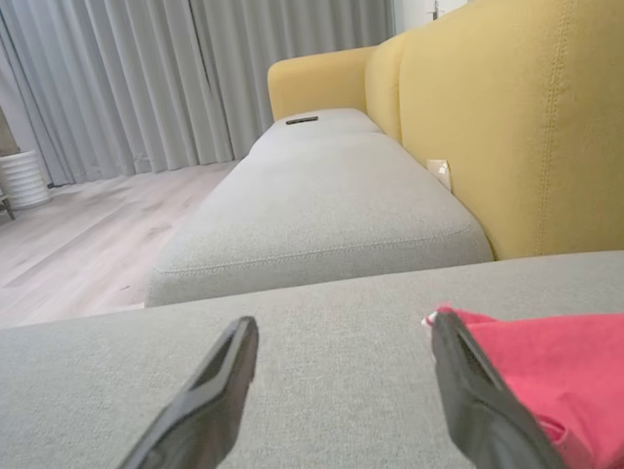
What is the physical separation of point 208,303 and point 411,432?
28.7 centimetres

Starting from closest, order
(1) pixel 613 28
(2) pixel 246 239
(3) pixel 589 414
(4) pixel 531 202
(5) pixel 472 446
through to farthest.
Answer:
(5) pixel 472 446 < (3) pixel 589 414 < (1) pixel 613 28 < (4) pixel 531 202 < (2) pixel 246 239

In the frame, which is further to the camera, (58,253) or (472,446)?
(58,253)

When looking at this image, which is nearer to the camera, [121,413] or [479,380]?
[479,380]

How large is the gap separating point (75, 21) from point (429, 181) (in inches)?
143.73

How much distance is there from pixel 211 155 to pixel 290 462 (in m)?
3.832

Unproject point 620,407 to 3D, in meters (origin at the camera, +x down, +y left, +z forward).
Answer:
(0.077, -0.140, 0.178)

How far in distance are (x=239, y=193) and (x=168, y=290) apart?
31.8 centimetres

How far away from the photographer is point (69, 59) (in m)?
3.638

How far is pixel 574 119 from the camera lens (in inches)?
20.72

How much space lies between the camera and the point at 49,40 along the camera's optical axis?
359.5 centimetres

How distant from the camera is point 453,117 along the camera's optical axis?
89.5 cm

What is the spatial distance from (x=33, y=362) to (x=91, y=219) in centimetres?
240.6

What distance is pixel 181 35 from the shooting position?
3.593 meters

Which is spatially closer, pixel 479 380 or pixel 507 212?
pixel 479 380

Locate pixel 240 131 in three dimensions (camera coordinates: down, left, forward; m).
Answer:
(-0.843, 0.588, 3.816)

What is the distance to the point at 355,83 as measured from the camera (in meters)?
2.793

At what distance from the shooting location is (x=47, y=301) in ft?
4.961

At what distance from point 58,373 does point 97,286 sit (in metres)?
1.353

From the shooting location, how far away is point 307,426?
0.809 ft

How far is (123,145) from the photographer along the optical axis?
385.7cm

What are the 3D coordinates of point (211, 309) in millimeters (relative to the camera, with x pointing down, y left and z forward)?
(75, 100, 432)

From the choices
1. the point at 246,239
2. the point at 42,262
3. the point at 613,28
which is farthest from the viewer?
the point at 42,262
